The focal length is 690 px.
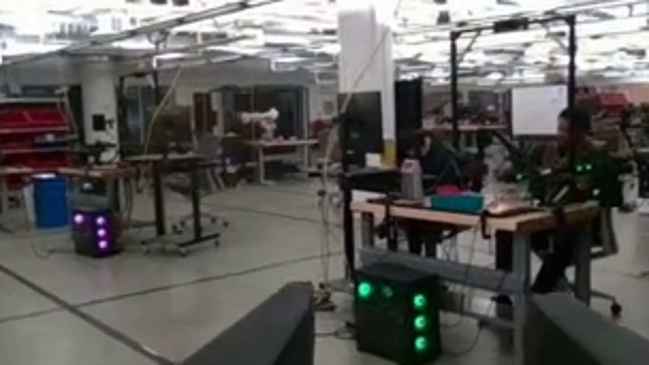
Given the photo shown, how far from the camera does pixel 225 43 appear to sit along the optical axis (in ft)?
20.495

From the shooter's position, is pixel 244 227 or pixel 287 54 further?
pixel 244 227

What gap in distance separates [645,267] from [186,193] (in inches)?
167.25

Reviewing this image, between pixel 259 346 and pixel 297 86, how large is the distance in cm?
652.8

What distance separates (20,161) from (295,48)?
2570 mm

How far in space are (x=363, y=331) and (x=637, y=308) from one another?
6.420 feet

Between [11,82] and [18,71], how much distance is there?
0.343ft

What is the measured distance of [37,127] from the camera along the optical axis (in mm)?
6106

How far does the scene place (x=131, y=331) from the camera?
14.875 feet

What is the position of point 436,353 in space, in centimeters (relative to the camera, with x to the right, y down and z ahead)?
(63.4, 96.0, 386.4)

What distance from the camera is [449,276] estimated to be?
374.2cm

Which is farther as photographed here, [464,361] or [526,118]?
[526,118]

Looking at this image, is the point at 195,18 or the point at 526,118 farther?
the point at 195,18

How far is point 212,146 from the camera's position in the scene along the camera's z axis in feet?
21.249

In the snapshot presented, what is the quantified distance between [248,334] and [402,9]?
6.005m

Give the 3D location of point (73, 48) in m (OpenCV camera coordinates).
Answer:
(-2.124, -1.143, 6.022)

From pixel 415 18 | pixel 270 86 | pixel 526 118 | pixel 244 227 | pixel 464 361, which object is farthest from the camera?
pixel 244 227

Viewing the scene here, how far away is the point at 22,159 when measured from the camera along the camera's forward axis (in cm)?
608.3

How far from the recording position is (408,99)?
4599 mm

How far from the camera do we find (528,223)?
334.5 cm

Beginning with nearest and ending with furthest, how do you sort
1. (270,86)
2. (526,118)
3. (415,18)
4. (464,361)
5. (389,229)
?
(464,361)
(389,229)
(526,118)
(415,18)
(270,86)

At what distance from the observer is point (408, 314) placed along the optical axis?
370.3 cm

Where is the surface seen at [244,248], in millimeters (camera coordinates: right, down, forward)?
(-760, 636, 6717)
